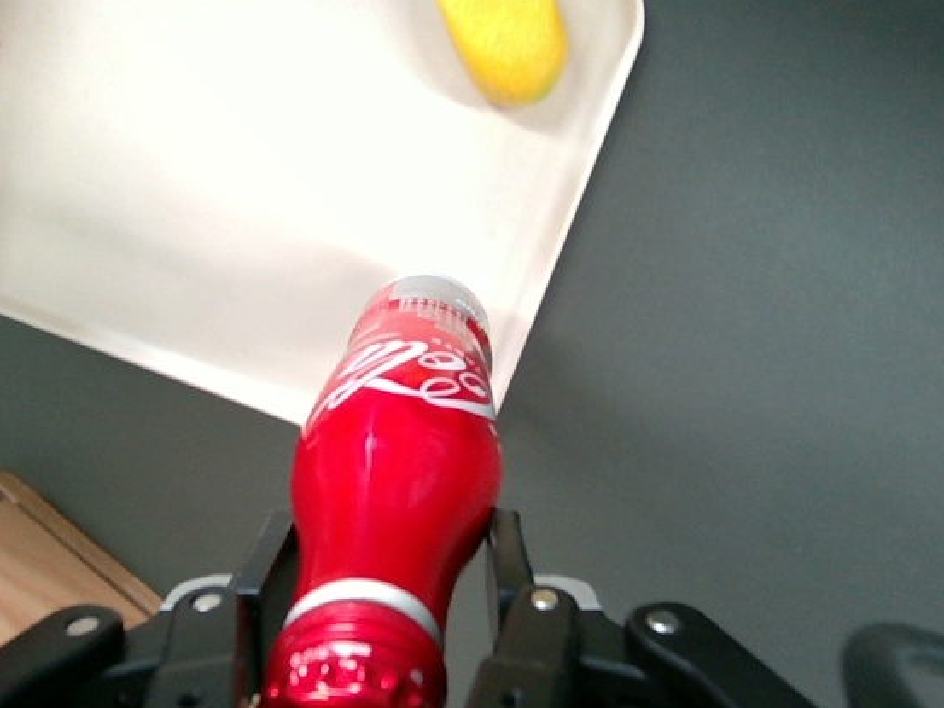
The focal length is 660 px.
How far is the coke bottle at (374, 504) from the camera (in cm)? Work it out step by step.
True size ≈ 4.3 cm
Edges: (291, 492), (485, 522)
Size in the image = √((485 - 291)² + (522 - 492)²) = 196 px
Distance = focal length × true size / size in the image = 660 × 4.3 / 196 = 14.5 cm
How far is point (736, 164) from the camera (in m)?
0.319
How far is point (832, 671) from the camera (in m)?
0.367
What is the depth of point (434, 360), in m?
0.171
